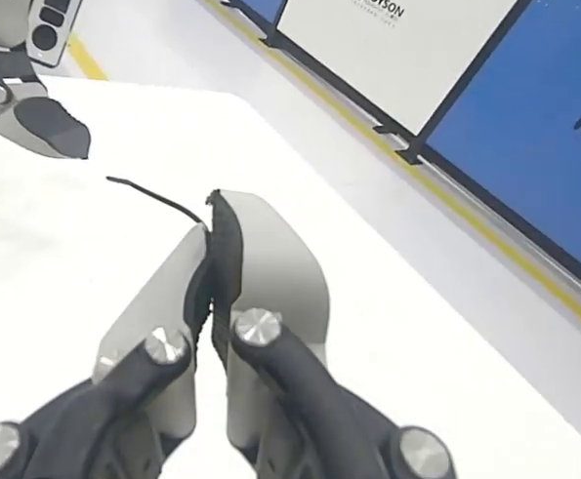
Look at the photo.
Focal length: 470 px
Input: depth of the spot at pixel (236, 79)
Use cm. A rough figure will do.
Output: Its depth is about 238 cm.
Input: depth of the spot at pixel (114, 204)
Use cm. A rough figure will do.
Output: Its depth is about 42 cm.
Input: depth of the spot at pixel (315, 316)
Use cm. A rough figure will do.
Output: Its depth is about 10 cm.
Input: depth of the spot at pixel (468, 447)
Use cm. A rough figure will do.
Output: Its depth is about 40 cm.
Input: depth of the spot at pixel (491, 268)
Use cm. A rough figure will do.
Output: Its depth is about 207 cm.
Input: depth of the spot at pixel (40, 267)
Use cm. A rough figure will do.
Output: Its depth is about 33 cm.
